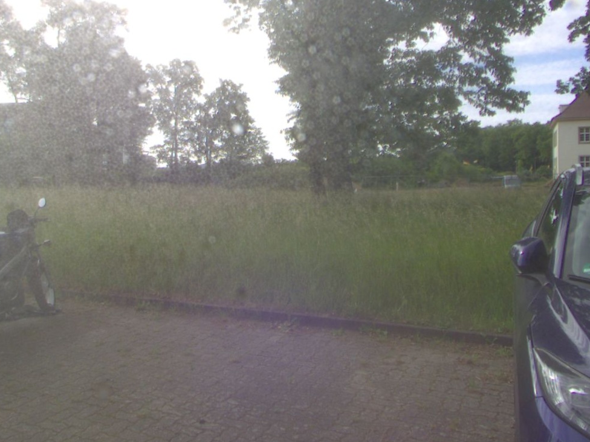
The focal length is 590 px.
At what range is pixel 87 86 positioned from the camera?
53.5m

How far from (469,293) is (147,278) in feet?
12.2

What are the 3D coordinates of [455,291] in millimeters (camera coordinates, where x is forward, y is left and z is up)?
(6614, -1622, -699)

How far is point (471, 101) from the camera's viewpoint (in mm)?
28714

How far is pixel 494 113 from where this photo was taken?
28.6m

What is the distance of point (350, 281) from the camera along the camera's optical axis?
6.83 m

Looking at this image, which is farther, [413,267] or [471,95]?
[471,95]

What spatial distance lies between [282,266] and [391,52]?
81.4ft

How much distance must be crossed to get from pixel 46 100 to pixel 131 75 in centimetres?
2294

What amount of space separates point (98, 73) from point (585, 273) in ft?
188

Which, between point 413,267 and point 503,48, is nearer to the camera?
point 413,267

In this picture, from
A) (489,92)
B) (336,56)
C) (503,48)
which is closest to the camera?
(336,56)

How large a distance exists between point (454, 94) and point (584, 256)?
28.0 meters

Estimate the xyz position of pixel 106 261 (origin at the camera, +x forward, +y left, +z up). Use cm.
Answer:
(782, 256, -55)

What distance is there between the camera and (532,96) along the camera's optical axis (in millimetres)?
27072

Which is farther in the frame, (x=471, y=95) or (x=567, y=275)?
(x=471, y=95)

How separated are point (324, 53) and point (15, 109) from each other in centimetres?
5535

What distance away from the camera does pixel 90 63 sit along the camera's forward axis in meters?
51.2

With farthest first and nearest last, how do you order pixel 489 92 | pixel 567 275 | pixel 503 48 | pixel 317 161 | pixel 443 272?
pixel 489 92 > pixel 503 48 > pixel 317 161 > pixel 443 272 > pixel 567 275

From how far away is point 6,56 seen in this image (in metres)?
60.0

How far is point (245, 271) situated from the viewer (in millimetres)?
7326

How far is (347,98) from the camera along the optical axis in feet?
70.7

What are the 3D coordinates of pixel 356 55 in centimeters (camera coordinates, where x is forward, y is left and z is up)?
(2281, -228, 600)
